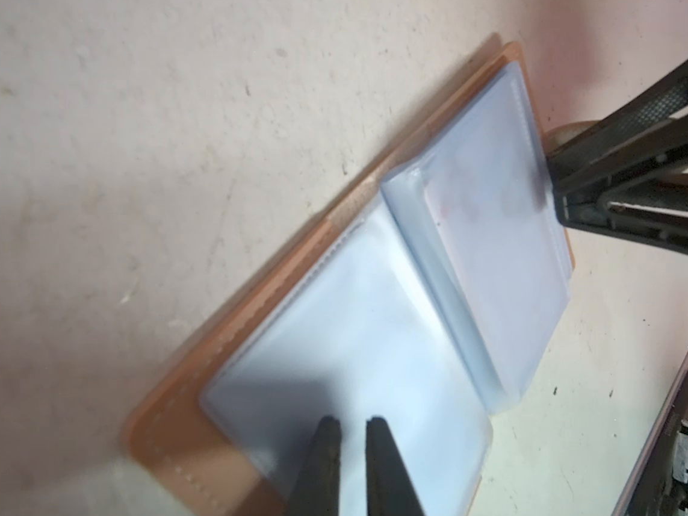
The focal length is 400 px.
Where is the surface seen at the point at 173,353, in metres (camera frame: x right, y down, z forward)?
(-0.032, 0.016, 0.080)

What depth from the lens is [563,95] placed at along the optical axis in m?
0.180

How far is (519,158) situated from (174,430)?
0.133 metres

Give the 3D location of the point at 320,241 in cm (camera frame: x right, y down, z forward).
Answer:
(-0.6, -0.4, 9.8)

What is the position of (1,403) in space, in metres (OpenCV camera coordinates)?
(-0.052, 0.020, 0.064)

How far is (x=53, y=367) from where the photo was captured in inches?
2.67

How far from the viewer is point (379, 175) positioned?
0.350 feet

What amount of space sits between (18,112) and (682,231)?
0.178 m

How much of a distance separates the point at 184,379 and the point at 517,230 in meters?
0.119

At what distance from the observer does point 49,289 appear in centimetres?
6.6

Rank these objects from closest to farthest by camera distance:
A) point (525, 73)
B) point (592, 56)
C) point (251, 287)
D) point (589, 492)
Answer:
point (251, 287), point (525, 73), point (592, 56), point (589, 492)

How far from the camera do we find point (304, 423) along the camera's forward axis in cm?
10.0

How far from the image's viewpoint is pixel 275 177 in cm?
8.8

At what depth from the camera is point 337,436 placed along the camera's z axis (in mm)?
89

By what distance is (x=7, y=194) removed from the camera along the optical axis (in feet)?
0.198

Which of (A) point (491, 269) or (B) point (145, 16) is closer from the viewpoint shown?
(B) point (145, 16)

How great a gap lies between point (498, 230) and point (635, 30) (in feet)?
0.707

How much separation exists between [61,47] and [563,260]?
0.610ft

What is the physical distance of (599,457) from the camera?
24.7 cm

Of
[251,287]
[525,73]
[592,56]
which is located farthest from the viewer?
[592,56]

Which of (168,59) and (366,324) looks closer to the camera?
(168,59)

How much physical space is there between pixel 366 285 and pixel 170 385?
0.165 ft

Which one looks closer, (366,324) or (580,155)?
(366,324)
